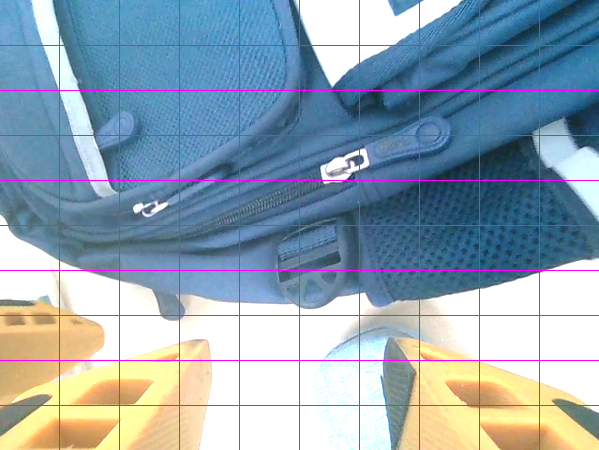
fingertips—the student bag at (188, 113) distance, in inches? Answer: 4.1 in
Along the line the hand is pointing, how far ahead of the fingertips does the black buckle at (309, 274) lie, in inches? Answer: 1.7 in
